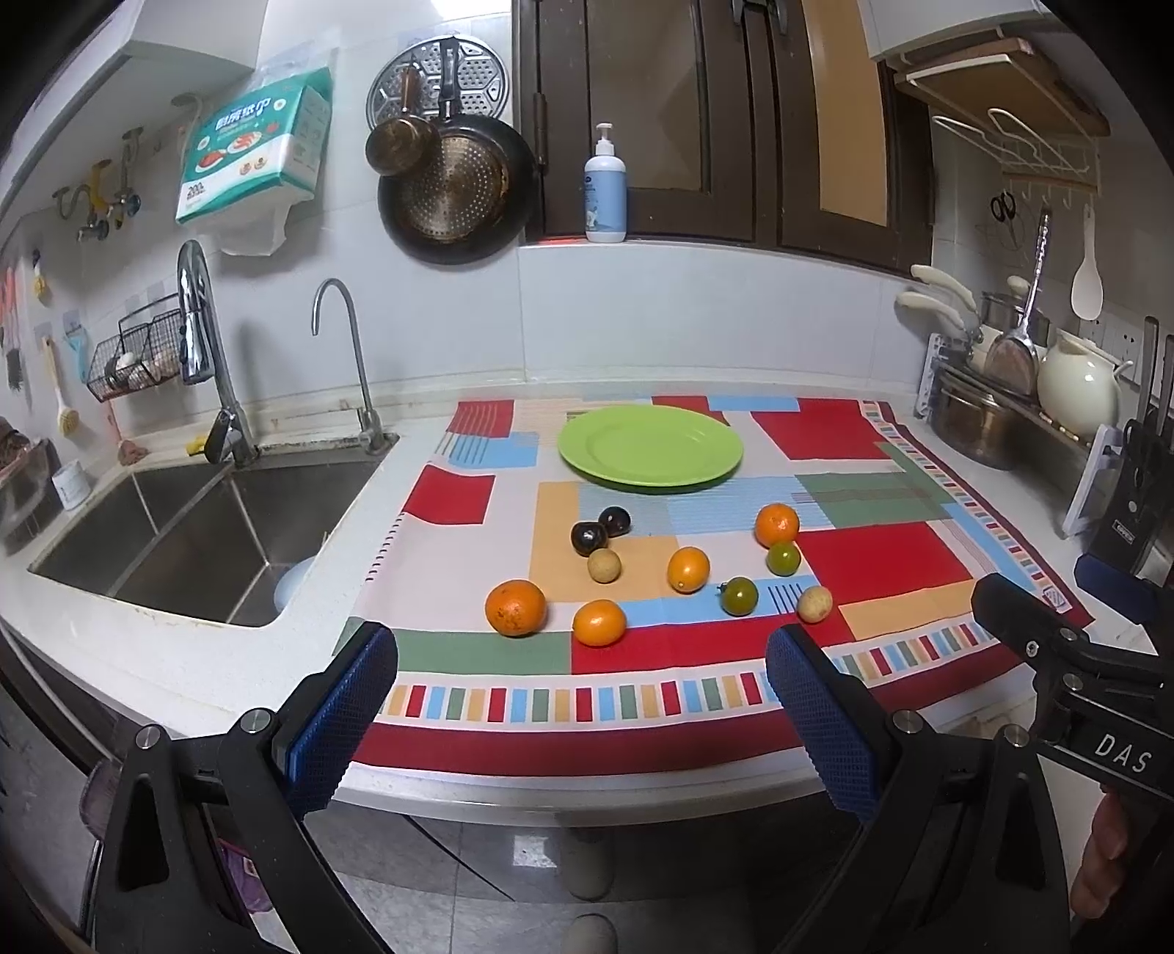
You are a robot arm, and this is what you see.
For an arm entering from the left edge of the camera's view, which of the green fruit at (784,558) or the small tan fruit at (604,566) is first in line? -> the small tan fruit
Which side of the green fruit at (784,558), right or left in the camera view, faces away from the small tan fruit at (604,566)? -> right
